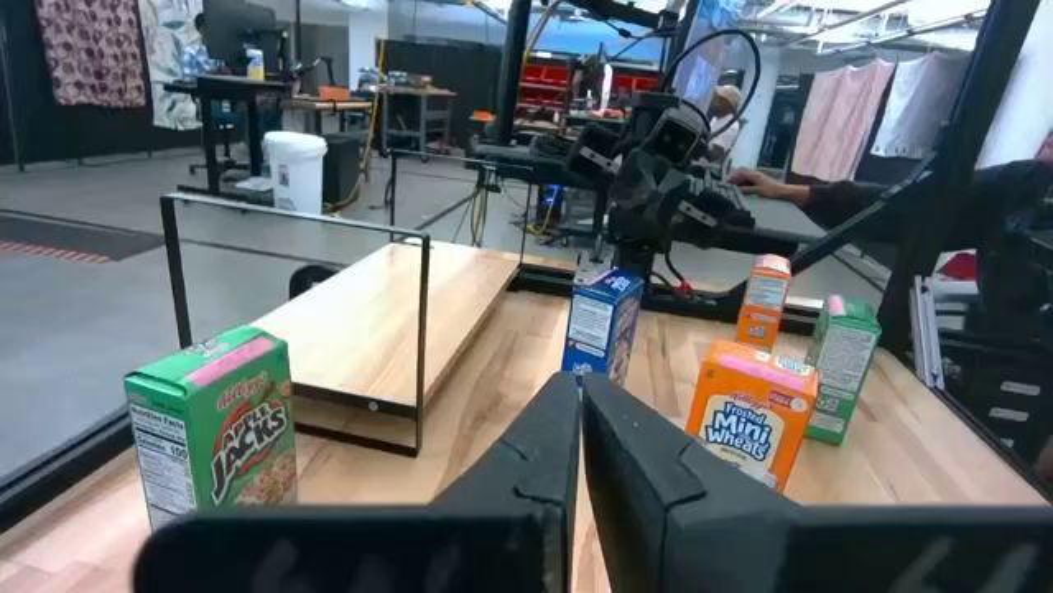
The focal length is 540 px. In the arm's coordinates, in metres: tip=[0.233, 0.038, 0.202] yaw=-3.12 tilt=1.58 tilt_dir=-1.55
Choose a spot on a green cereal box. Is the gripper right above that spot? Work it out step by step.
Green cereal box: at (209, 397)
Spot straight below the gripper: below the image
Offset right in the image ~ -0.165 m
Offset up in the image ~ 0.141 m
Image right, in the arm's axes = (cos(yaw), sin(yaw)) = (cos(-3.12), sin(-3.12)) = (-1.000, -0.022)
Image up, in the arm's axes = (-sin(yaw), cos(yaw)) = (0.022, -1.000)
Move = offset right * image right + offset up * image up = -0.165 * (-1.000, -0.022) + 0.141 * (0.022, -1.000) = (0.168, -0.137) m
New position = tip + move = (0.233, 0.038) + (0.168, -0.137) = (0.401, -0.099) m
Distance to move = sqrt(0.168**2 + (-0.137)**2) = 0.217 m
Lined up (within 0.02 m)? 0.217 >= 0.02, so no
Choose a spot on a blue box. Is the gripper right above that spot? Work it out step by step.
Blue box: at (609, 289)
Spot straight below the gripper: below the image
Offset right in the image ~ 0.065 m
Offset up in the image ~ 0.337 m
Image right, in the arm's axes = (cos(yaw), sin(yaw)) = (cos(-3.12), sin(-3.12)) = (-1.000, -0.022)
Image up, in the arm's axes = (-sin(yaw), cos(yaw)) = (0.022, -1.000)
Move = offset right * image right + offset up * image up = 0.065 * (-1.000, -0.022) + 0.337 * (0.022, -1.000) = (-0.058, -0.338) m
New position = tip + move = (0.233, 0.038) + (-0.058, -0.338) = (0.175, -0.300) m
Distance to move = sqrt((-0.058)**2 + (-0.338)**2) = 0.343 m
Lined up (within 0.02 m)? 0.343 >= 0.02, so no
